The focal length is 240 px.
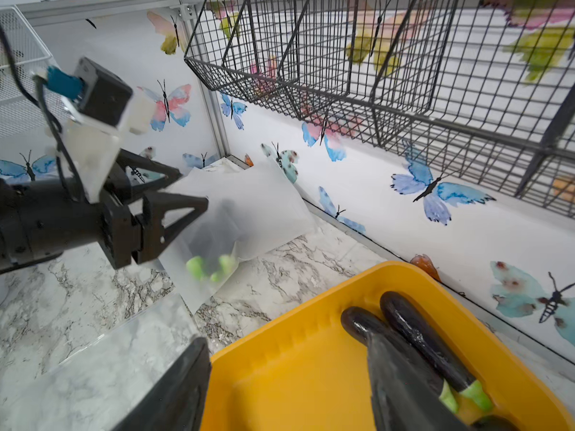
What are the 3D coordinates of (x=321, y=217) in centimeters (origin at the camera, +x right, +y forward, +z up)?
(8.1, 57.5, -0.5)

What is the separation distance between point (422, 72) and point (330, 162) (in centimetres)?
23.3

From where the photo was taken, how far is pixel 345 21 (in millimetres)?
331

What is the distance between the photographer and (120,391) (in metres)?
0.341

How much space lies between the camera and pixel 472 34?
0.817 ft

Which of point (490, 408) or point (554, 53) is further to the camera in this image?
point (490, 408)

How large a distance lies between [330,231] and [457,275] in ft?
0.759

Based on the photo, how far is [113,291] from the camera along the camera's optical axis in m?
0.455

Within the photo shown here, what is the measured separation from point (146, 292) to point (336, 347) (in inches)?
13.92

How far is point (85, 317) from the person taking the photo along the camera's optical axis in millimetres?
423

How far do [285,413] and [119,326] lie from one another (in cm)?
30.6

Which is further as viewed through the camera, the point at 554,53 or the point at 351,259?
the point at 351,259

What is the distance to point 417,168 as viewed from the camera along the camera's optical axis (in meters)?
0.376

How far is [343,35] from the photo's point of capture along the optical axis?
1.117ft

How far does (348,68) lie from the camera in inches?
14.01

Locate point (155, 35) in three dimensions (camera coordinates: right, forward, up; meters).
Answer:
(-0.320, 0.575, 0.409)

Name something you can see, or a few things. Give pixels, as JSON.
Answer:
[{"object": "dark eggplant", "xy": [212, 231]}]

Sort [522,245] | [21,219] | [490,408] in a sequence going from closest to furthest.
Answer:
[21,219], [490,408], [522,245]
